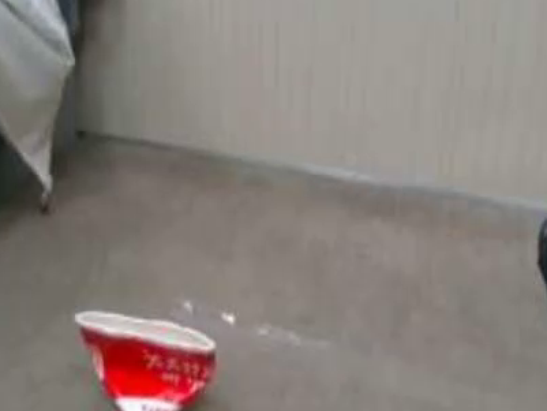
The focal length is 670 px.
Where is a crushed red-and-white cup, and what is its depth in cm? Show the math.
Pixel: (153, 365)
Edge pixels: (93, 365), (208, 382)
Size in the image = sqrt((208 - 93)**2 + (382 - 365)**2) = 116 px
Actual size ~ 12.7 cm
Depth = focal length * actual size / size in the image = 670 * 12.7 / 116 = 73.4 cm
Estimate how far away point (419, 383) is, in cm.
76.1
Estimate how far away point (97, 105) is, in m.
1.34
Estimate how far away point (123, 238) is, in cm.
104.2
